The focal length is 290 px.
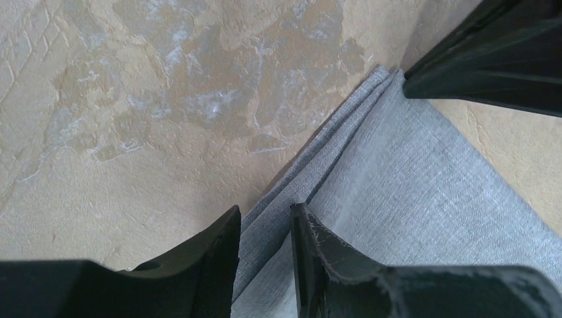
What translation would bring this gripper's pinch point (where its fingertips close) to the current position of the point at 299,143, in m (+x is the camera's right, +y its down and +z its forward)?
(0.016, -0.036, 0.017)

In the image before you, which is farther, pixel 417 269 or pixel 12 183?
pixel 12 183

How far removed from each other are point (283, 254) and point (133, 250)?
0.08 metres

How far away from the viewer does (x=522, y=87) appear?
0.439 feet

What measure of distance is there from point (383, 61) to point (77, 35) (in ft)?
0.53

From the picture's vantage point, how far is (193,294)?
0.208ft

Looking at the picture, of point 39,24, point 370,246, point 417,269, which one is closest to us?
point 417,269

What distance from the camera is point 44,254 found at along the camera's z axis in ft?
0.49

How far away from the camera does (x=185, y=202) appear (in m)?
0.16

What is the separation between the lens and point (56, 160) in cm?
14.4

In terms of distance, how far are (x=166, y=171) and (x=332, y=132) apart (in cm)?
9.6

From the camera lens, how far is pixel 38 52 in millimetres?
136

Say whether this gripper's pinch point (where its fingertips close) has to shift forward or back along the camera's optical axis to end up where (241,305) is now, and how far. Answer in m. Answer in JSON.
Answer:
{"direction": "forward", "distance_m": 0.019}

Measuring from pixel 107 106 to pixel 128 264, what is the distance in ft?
0.28

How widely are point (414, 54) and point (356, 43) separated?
3.8 cm

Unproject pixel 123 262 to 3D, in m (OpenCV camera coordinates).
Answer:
(-0.089, 0.055, 0.156)

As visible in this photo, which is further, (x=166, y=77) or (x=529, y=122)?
(x=529, y=122)

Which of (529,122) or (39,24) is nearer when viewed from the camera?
(39,24)

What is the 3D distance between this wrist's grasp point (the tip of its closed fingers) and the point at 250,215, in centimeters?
2.0

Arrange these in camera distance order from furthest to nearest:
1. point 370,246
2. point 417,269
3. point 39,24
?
point 370,246 → point 39,24 → point 417,269

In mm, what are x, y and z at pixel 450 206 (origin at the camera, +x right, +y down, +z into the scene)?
(106, 29, 182)

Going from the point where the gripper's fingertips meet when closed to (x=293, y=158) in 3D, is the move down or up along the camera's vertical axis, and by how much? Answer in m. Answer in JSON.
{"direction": "up", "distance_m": 0.027}

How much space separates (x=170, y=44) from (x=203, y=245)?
109mm

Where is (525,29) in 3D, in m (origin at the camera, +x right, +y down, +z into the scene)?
(0.085, -0.047, 0.100)

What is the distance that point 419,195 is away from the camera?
17.8 centimetres

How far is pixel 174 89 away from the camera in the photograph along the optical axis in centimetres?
14.9

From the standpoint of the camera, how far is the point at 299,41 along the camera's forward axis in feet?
0.52
